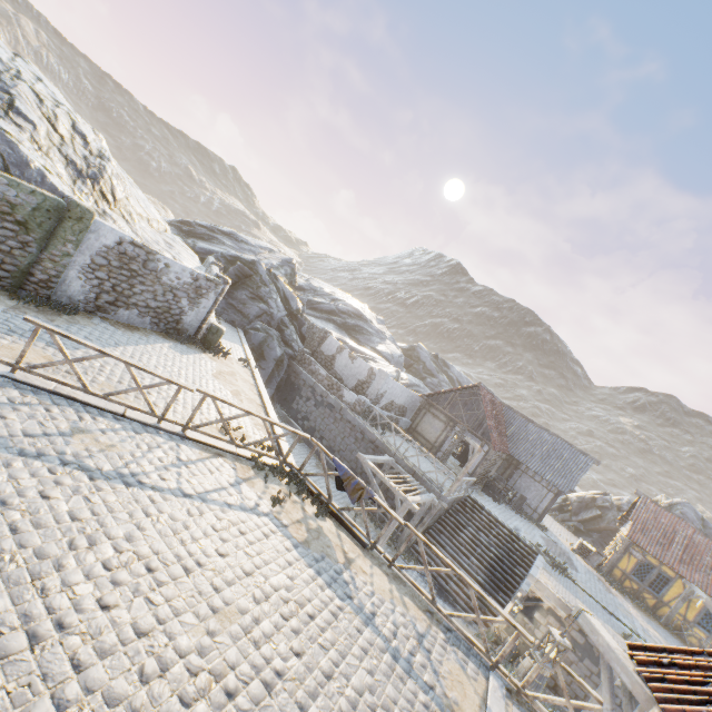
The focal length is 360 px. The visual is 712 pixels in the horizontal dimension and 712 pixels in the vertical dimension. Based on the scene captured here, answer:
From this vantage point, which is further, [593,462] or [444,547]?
[593,462]

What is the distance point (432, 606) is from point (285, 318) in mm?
21029

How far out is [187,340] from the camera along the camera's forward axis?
51.0 ft

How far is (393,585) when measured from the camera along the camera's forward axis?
8484mm

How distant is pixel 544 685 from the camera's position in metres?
13.0

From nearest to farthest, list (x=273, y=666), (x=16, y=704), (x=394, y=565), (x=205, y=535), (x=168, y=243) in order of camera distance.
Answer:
1. (x=16, y=704)
2. (x=273, y=666)
3. (x=205, y=535)
4. (x=394, y=565)
5. (x=168, y=243)

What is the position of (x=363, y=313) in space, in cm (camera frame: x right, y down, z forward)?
(81, -477, 3966)

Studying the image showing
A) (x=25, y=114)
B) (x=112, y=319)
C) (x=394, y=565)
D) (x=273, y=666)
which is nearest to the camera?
(x=273, y=666)

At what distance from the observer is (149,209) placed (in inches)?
987

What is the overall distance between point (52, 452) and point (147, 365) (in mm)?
5452

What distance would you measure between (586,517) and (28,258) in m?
39.6

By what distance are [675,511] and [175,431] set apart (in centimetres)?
3739

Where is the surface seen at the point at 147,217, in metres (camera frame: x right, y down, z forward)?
(-13.65, -9.06, 23.30)

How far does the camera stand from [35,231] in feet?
32.6

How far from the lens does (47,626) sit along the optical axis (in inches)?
156

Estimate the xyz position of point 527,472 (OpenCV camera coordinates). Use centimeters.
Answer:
(1261, 853, 2611)

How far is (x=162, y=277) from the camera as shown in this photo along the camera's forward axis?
13500 mm

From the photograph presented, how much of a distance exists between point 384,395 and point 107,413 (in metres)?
17.4

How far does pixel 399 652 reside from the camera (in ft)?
22.0

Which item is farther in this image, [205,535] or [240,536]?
[240,536]

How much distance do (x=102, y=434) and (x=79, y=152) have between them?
54.0 ft

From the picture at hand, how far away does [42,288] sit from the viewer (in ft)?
35.0

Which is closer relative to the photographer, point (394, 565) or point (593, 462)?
point (394, 565)
